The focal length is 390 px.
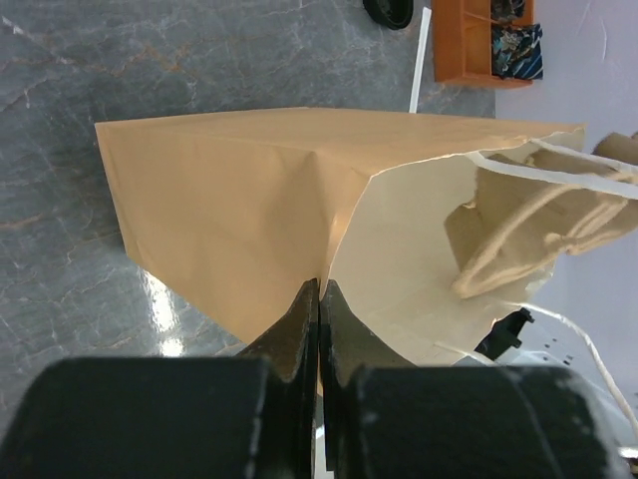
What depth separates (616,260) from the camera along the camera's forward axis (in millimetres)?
696

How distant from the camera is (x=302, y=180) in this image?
14.0cm

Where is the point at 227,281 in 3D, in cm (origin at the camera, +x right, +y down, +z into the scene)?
(-5.1, 2.1, 20.5)

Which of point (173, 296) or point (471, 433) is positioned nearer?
point (471, 433)

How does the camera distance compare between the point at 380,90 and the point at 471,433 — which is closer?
the point at 471,433

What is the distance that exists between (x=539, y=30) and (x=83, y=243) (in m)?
0.76

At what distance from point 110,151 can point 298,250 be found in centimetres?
19.3

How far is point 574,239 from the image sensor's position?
23.9cm

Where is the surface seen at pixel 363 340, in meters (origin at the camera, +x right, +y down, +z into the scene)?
(0.009, 0.023, 0.089)

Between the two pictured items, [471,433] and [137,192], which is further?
[137,192]

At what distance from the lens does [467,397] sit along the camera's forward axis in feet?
0.11

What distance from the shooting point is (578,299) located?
29.75 inches

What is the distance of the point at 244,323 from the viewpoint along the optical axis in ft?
0.67

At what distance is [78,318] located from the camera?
31.8cm

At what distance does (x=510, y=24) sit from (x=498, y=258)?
0.57 m

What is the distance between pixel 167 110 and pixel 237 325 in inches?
9.24

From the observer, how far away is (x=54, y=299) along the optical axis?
30.6 cm

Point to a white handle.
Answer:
(568, 178)
